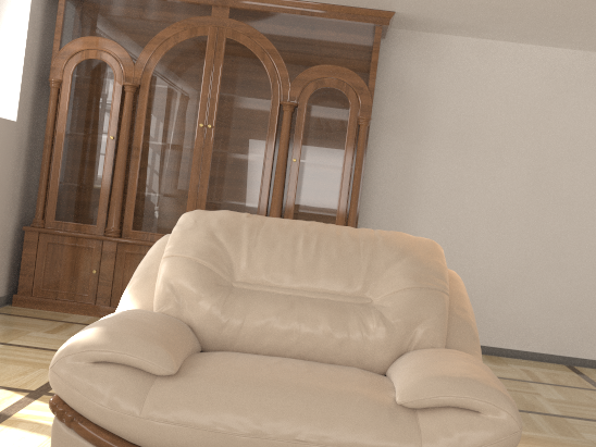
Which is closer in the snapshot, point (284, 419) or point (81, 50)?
point (284, 419)

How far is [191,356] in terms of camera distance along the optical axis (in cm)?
292

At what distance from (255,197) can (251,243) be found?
131 inches

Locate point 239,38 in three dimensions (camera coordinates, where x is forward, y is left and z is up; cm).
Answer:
(656, 40, 126)

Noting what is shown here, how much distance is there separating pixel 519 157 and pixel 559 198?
0.42 meters

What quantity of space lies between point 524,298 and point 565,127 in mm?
1288

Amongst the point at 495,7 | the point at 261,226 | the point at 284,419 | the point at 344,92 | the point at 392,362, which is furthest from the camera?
the point at 344,92

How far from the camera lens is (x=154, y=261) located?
3367mm

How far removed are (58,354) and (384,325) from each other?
3.41ft

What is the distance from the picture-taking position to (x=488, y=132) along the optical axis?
7065mm

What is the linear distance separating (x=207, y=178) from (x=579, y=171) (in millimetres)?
2722

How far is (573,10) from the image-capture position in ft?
18.9

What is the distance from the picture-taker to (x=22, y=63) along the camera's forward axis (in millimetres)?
6401

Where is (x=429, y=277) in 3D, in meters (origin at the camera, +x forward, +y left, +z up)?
(3.21, -0.44, -0.18)

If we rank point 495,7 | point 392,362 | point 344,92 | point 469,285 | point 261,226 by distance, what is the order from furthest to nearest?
point 469,285, point 344,92, point 495,7, point 261,226, point 392,362

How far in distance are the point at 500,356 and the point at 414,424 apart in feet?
15.2

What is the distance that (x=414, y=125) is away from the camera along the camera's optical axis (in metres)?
7.09

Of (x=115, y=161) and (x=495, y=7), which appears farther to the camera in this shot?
(x=115, y=161)

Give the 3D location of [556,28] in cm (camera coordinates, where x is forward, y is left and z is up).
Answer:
(637, -172, 130)

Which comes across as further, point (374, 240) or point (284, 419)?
point (374, 240)

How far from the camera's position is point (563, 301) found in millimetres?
7072

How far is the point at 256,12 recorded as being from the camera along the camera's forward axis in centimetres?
656

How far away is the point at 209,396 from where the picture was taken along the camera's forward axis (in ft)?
8.60
